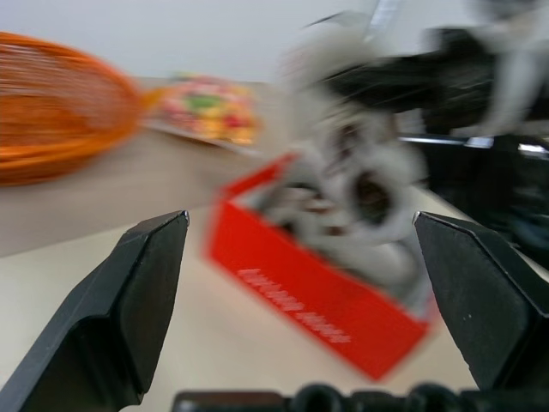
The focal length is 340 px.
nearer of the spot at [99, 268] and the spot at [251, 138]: The spot at [99, 268].
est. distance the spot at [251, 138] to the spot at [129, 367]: 44.3 centimeters.
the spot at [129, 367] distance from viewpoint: 6.5 centimeters.
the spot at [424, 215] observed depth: 10.1 centimeters.
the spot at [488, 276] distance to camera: 7.0 centimeters.
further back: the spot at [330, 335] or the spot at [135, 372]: The spot at [330, 335].
